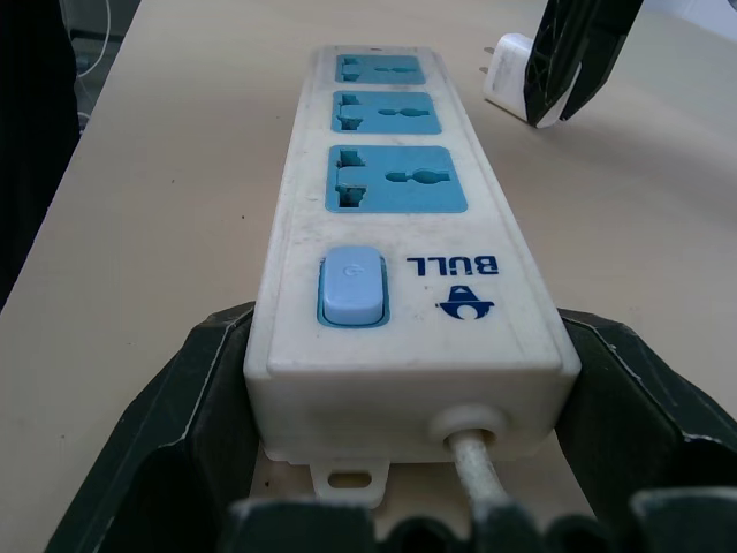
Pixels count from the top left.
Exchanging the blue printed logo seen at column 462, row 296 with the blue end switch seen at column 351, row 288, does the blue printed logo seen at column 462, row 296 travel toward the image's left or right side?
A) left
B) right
A)

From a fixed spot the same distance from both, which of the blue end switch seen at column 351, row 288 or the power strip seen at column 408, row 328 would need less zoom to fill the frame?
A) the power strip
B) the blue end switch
A)

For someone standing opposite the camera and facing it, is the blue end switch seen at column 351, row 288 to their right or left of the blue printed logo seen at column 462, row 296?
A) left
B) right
B)

